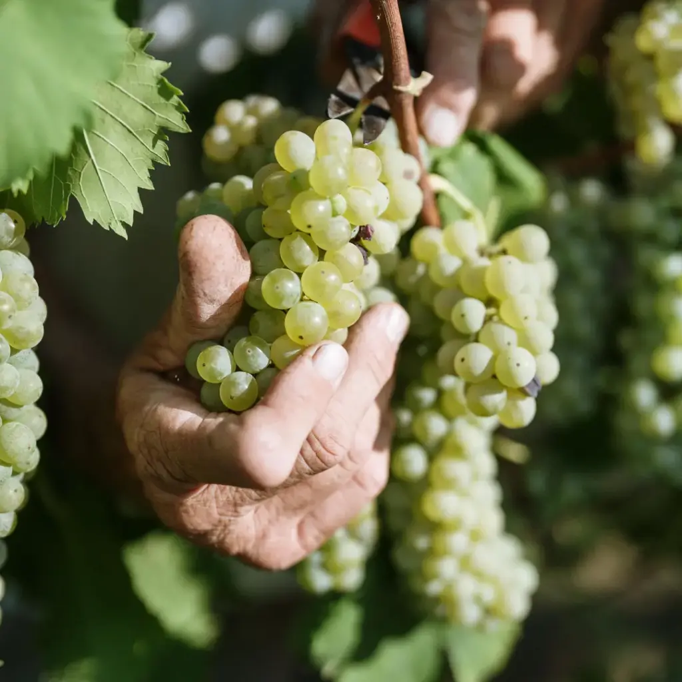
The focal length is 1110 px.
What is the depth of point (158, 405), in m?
0.388
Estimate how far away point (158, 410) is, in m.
0.385
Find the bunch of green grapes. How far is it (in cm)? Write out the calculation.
Pixel: (306, 255)
Endpoints: (218, 410), (365, 148)
Span in the image = sqrt((365 - 218)^2 + (410 - 148)^2) = 300 px
True span: about 10.2 cm
Distance from the camera = focal length * true span / span in the image = 1110 * 10.2 / 300 = 37.7 cm
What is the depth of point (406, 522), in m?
0.503
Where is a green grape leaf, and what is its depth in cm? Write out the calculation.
Pixel: (124, 139)
Endpoints: (98, 221), (149, 34)
Span in the image = sqrt((149 - 98)^2 + (221 - 34)^2) = 194 px
True span: about 6.5 cm
Distance from the camera = focal length * true span / span in the image = 1110 * 6.5 / 194 = 37.2 cm
